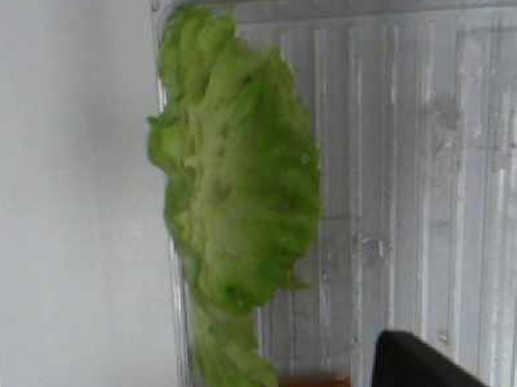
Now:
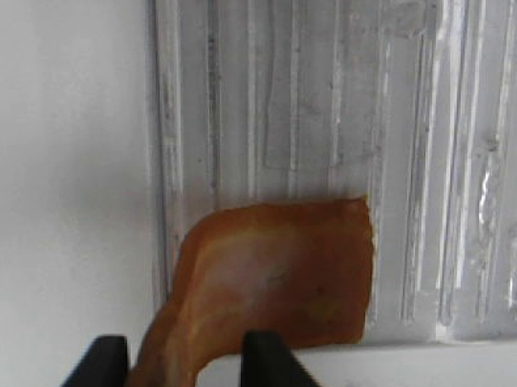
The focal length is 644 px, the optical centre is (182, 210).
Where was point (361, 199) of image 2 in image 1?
[345, 380]
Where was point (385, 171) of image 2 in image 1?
[363, 359]
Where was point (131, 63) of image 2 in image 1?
[172, 287]
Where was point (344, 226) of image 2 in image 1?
out of view
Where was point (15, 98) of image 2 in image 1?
[91, 312]
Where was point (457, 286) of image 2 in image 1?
out of view
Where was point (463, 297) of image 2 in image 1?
out of view
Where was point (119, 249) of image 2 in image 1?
out of view
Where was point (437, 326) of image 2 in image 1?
out of view
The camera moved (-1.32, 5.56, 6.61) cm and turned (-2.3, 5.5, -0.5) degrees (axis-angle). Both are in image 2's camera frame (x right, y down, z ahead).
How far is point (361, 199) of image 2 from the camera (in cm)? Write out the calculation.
In image 1: (345, 380)
Lens distortion: small
Without the rotation = (345, 380) rotated by (2.3, -5.5, 0.5) degrees = (278, 351)
Parallax in y = 351 - 199 = 152 px
Pixels from centre = 351 - 210 = 141 px
Depth = (focal length × move down - pixels from centre × move ahead) / parallax = (644 × 5.56 - 141 × 6.61) / 152 = (3580.64 - 932.01) / 152 = 2648.63 / 152 = 17.4 cm
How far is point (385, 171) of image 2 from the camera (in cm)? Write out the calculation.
In image 1: (363, 359)
Lens distortion: small
Without the rotation = (363, 359) rotated by (2.3, -5.5, 0.5) degrees = (295, 330)
Parallax in y = 330 - 171 = 159 px
Pixels from centre = 330 - 210 = 120 px
Depth = (focal length × move down - pixels from centre × move ahead) / parallax = (644 × 5.56 - 120 × 6.61) / 159 = (3580.64 - 793.2) / 159 = 2787.44 / 159 = 17.5 cm
